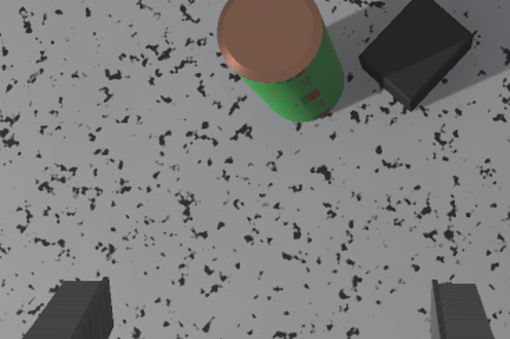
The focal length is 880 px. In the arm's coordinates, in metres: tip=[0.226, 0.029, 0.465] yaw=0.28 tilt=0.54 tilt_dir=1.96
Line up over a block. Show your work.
Block: pixel (416, 50)
Spot straight below the gripper: (383, 271)
Gap right in the picture ≈ 0.022 m
Gap up in the picture ≈ 0.130 m
Picture right, in the arm's axes = (cos(yaw), sin(yaw)) = (cos(0.28), sin(0.28)) = (0.961, 0.276)
Picture up, in the arm's axes = (-sin(yaw), cos(yaw)) = (-0.276, 0.961)
Move = gap right × picture right + gap up × picture up = 0.022 × (0.961, 0.276) + 0.130 × (-0.276, 0.961) = (-0.015, 0.131) m
Target = tip + move = (0.226, 0.029) + (-0.015, 0.131) = (0.211, 0.160) m
Distance to move = √((-0.015)² + 0.131²) = 0.132 m
Lined up already (within 0.02 m)? 0.132 ≥ 0.02, so no
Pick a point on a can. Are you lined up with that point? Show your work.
Can: pixel (282, 49)
Spot straight below the gripper: (383, 271)
Gap right in the picture ≈ -0.043 m
Gap up in the picture ≈ 0.108 m
Picture right, in the arm's axes = (cos(yaw), sin(yaw)) = (cos(0.28), sin(0.28)) = (0.961, 0.276)
Picture up, in the arm's axes = (-sin(yaw), cos(yaw)) = (-0.276, 0.961)
Move = gap right × picture right + gap up × picture up = -0.043 × (0.961, 0.276) + 0.108 × (-0.276, 0.961) = (-0.071, 0.092) m
Target = tip + move = (0.226, 0.029) + (-0.071, 0.092) = (0.155, 0.121) m
Distance to move = √((-0.071)² + 0.092²) = 0.116 m
Lined up (within 0.02 m)? 0.116 ≥ 0.02, so no
